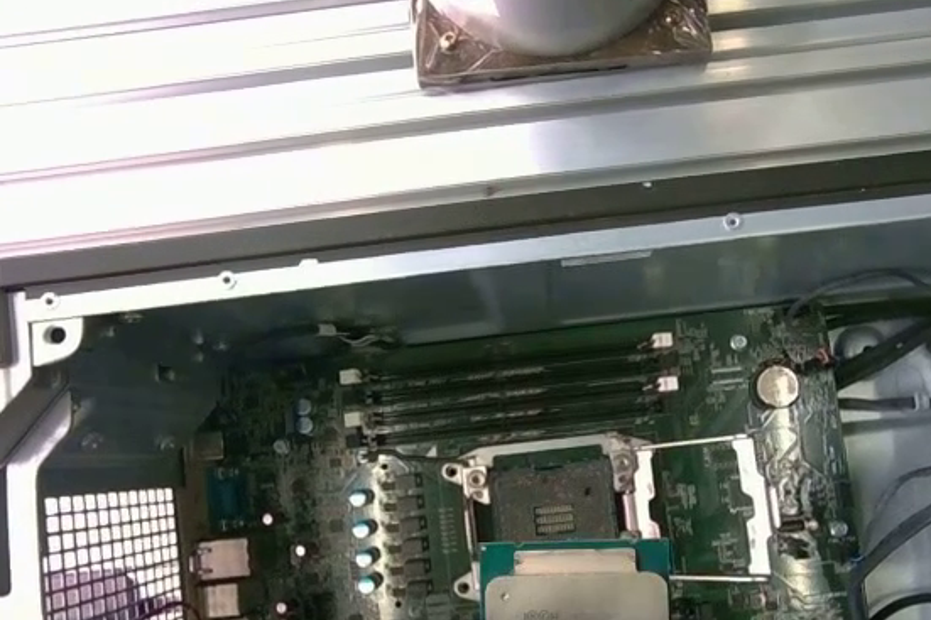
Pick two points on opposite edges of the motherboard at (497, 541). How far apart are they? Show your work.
Actual span ≈ 30.3 cm
Opposite edges: (194, 565), (849, 514)
Apparent span = √((849 − 194)² + (565 − 514)²) = 657 px
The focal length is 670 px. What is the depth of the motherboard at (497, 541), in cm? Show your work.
Distance from the camera = focal length × actual span / apparent span = 670 × 30.3 / 657 = 30.9 cm
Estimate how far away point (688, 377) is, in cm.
32.6
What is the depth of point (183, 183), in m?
0.362
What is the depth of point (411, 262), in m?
0.181
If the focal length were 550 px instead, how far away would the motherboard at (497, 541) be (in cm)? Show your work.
Distance from the camera = focal length × actual span / apparent span = 550 × 30.3 / 657 = 25.4 cm
